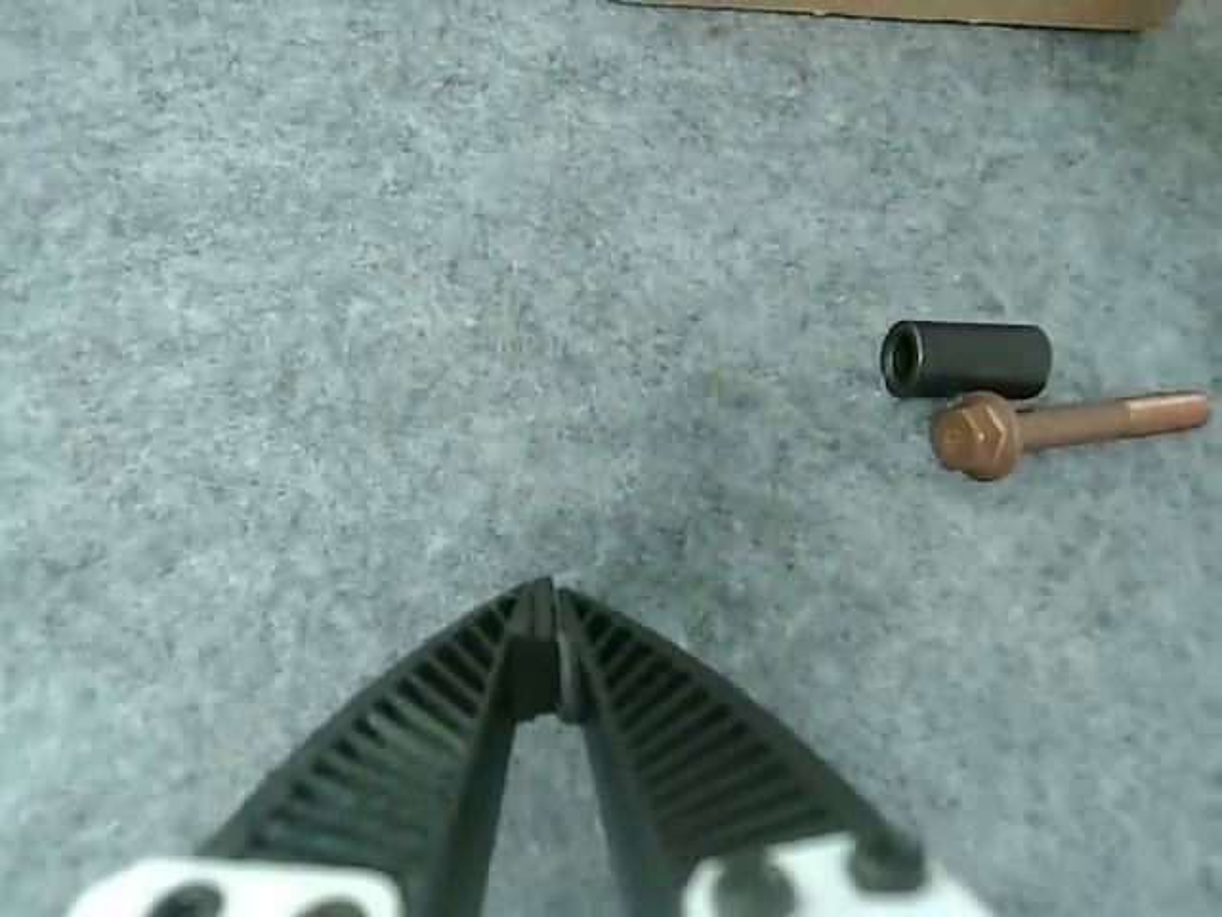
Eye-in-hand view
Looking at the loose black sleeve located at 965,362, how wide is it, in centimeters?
Roughly 1.6cm.
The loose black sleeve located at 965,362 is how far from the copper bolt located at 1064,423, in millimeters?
Roughly 28mm.
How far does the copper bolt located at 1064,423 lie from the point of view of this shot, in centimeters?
Roughly 19.9cm.
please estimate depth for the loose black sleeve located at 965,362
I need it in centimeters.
Roughly 19.6cm.
